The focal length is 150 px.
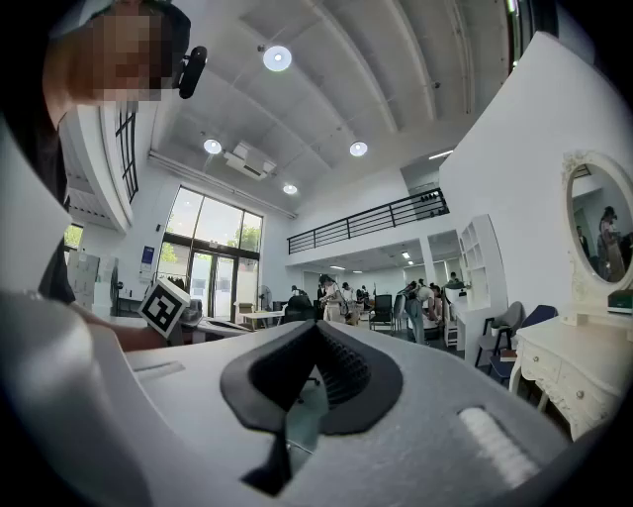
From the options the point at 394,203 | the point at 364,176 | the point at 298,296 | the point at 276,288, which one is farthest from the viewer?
the point at 276,288

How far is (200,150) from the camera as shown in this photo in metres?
3.420

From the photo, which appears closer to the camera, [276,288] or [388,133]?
[388,133]

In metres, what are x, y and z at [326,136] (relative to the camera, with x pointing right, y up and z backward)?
(0.294, 3.400, -3.843)

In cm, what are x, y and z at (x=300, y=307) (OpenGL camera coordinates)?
(-21.6, -73.3, -185.5)

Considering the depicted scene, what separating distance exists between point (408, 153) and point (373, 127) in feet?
4.406

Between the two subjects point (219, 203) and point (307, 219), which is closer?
point (219, 203)

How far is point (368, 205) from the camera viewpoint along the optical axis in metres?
4.369

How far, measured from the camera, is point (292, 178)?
5451 mm

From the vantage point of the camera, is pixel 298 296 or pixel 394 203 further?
pixel 394 203

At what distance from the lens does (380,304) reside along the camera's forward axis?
3.470 m

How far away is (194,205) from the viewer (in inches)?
154.25

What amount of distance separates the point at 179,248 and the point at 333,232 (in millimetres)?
4883

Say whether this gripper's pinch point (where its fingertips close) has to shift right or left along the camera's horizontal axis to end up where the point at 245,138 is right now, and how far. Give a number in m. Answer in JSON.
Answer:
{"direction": "left", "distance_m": 2.117}

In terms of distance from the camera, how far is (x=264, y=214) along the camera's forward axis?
572.5 cm

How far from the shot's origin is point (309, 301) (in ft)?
6.097

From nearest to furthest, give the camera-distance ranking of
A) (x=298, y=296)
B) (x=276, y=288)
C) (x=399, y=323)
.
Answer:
(x=298, y=296)
(x=399, y=323)
(x=276, y=288)

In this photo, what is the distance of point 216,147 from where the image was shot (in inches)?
118.52

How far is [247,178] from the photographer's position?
496.3 centimetres

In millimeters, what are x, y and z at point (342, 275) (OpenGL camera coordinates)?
(1108, -1093, -6368)

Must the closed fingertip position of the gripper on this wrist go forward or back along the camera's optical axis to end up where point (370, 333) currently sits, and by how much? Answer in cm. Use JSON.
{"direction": "back", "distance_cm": 2.3}

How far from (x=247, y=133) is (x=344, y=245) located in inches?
176.48

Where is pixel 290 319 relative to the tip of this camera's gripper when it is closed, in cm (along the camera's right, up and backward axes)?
(-34.6, -86.0, -176.6)

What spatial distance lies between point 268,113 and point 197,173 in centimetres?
275.2

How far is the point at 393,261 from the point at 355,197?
107.48 inches

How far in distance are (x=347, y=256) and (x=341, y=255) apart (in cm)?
23.8

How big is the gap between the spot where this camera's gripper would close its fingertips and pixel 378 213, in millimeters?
4581
